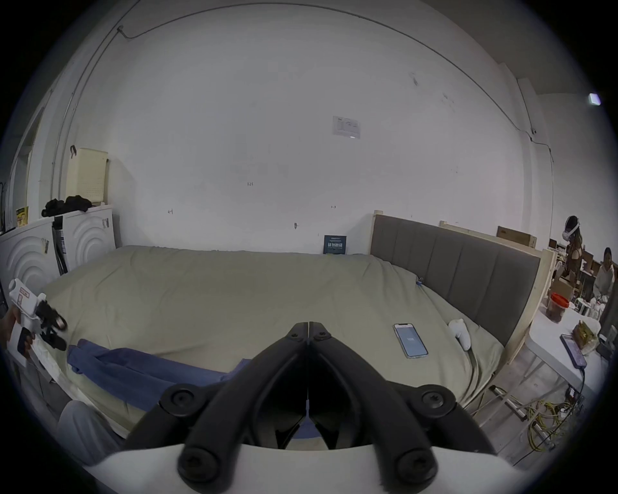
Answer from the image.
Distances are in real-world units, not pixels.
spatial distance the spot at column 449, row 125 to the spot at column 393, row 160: 97.7 centimeters
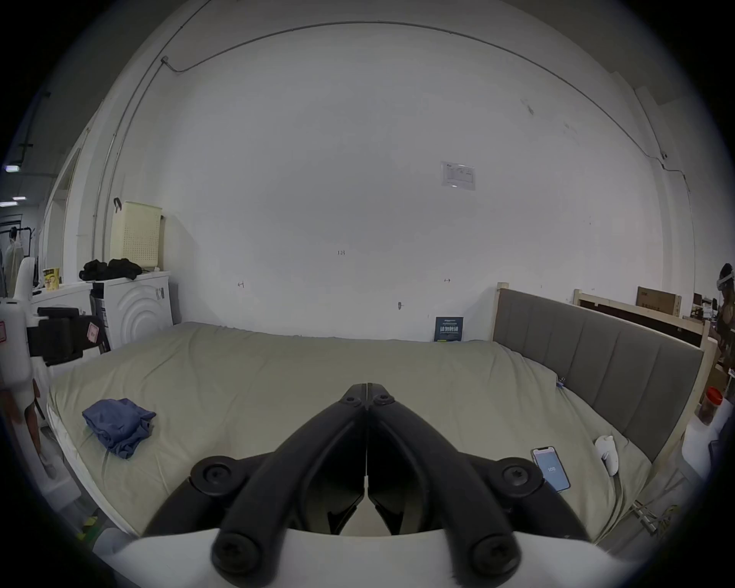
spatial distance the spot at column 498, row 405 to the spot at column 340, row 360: 63.0 centimeters
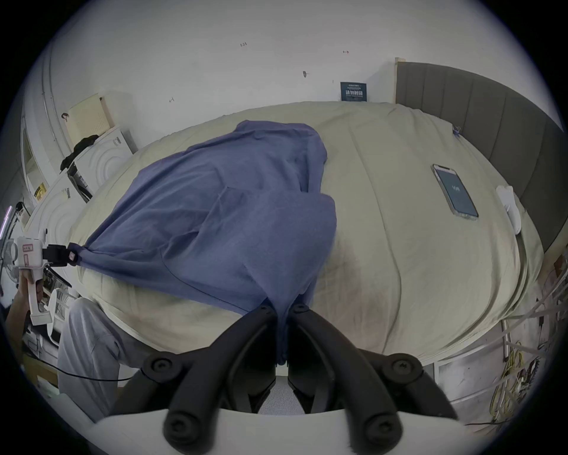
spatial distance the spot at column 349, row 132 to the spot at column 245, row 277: 42.3 centimeters
